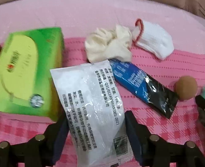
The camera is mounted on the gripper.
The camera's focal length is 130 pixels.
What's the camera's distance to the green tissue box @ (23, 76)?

roughly 13.0 cm

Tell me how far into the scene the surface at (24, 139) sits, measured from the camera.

roughly 15.4 cm

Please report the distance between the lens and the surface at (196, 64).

roughly 24.8 cm

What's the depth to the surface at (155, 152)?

roughly 6.4 cm

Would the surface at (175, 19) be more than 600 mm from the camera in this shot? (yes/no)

no

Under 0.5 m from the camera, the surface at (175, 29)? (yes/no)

yes

